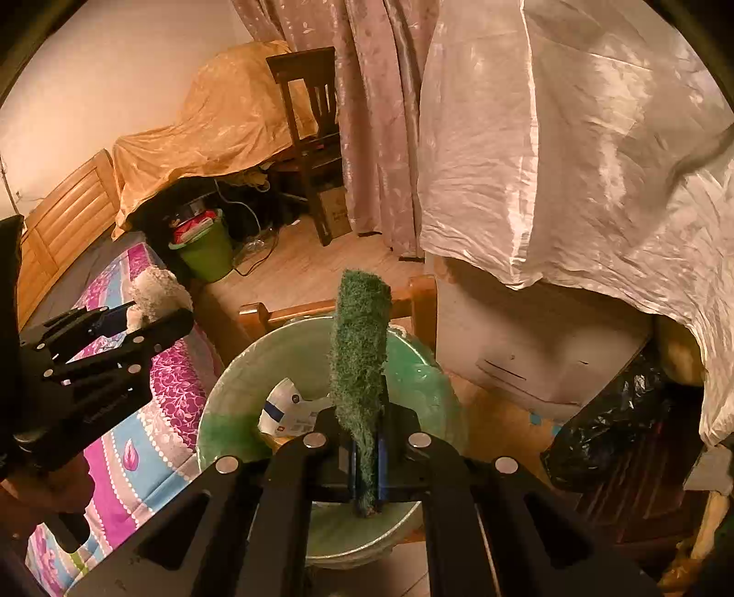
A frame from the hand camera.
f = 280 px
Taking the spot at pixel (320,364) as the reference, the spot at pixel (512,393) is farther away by 33.2 cm.
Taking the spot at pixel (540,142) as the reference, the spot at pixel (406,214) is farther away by 89.0 cm.
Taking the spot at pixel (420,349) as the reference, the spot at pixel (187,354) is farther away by 11.9 cm.
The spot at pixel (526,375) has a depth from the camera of 59.3 cm.
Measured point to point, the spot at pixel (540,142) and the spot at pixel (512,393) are 66.7 cm apart.
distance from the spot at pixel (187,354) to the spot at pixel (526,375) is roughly 71.3 cm
